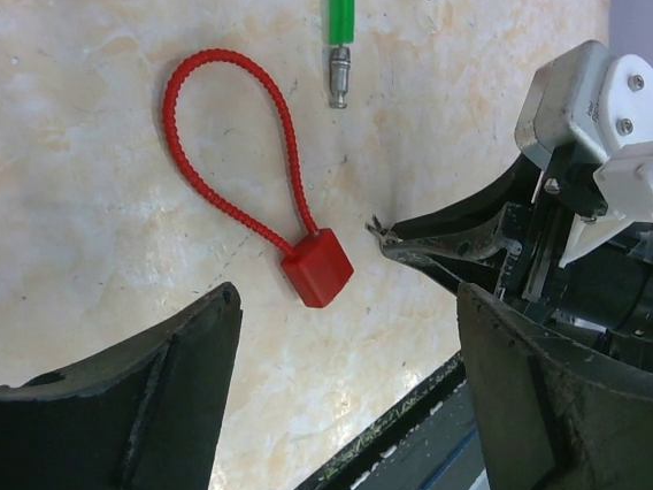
**hey which is further back, point x=462, y=15 or point x=570, y=266
Tell me briefly.**
Point x=462, y=15 is further away.

**hey which is further back, point x=59, y=79 or point x=415, y=482
Tell me briefly.**
Point x=415, y=482 is further away.

**hey which is further back, point x=76, y=160 or point x=361, y=203
Tell me briefly.**
Point x=361, y=203 is further away.

**Compute the depth of point x=381, y=20 in camera coordinates. Answer in inches. Tell me briefly.**
About 11 inches from the camera.

**I need the actual distance from point x=570, y=266 to point x=381, y=20, not the on-screen one. Answer in inches. Tell me briefly.**
About 7 inches.

